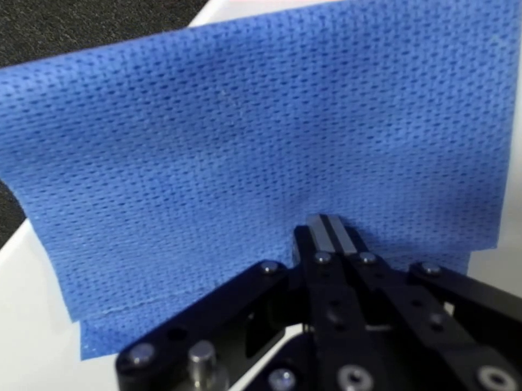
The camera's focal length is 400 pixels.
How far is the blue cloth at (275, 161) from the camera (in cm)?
15.8
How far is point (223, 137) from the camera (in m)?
0.152
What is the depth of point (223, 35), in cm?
13.3
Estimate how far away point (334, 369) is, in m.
0.077
